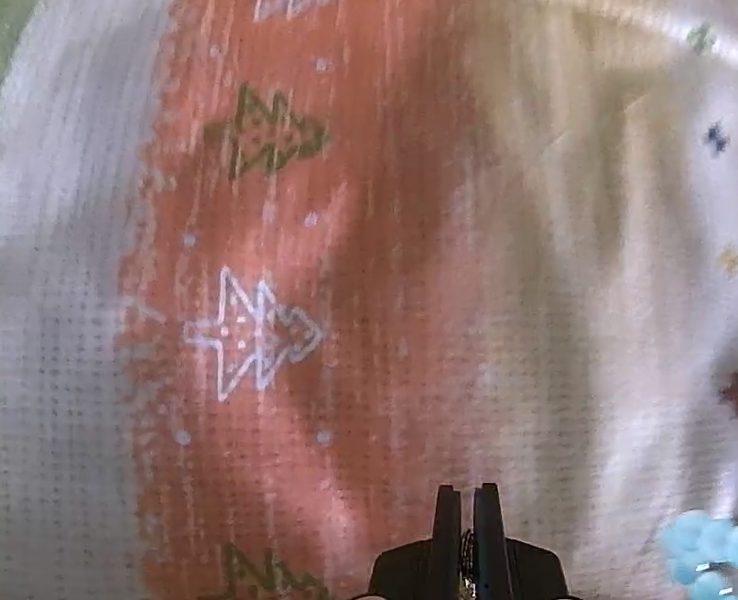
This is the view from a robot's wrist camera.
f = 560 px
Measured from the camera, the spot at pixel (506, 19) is 0.21 m away.
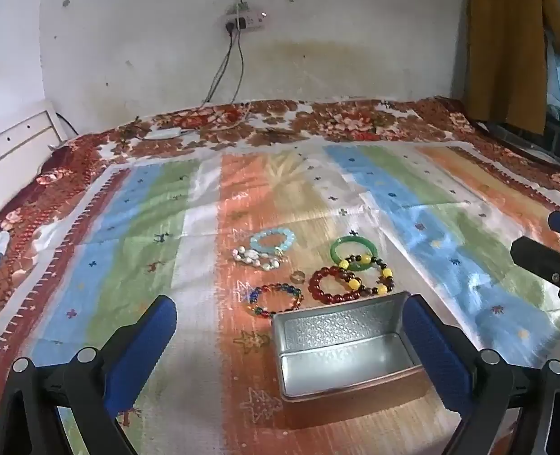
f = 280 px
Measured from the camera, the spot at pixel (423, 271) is 0.38 m away.
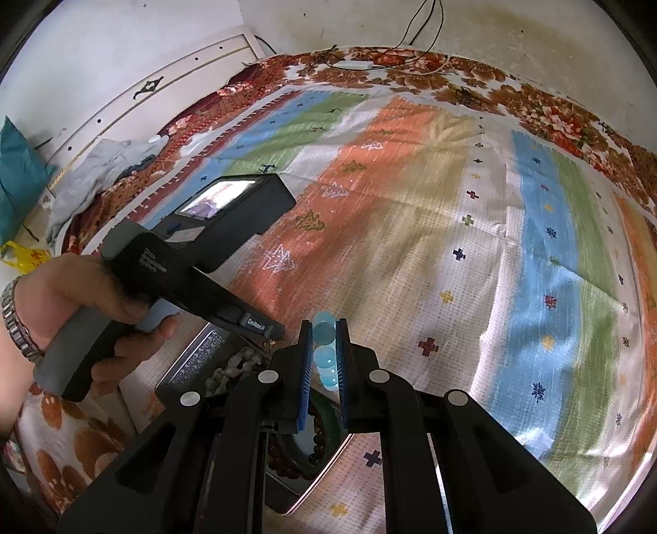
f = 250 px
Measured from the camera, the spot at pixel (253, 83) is 0.76 m away.
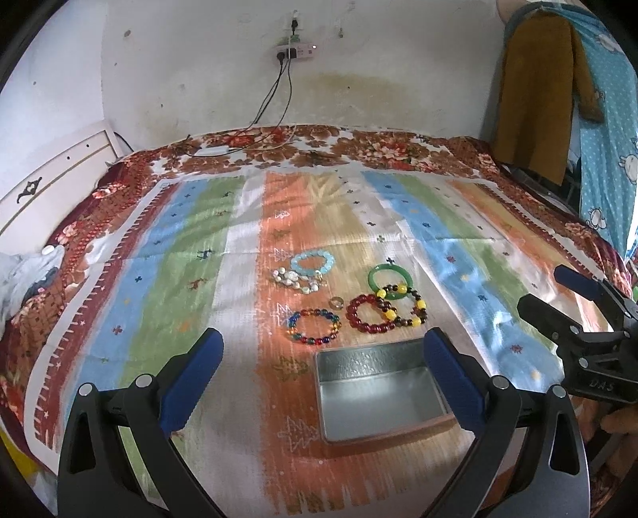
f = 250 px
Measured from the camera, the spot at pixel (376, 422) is 0.22 m away.
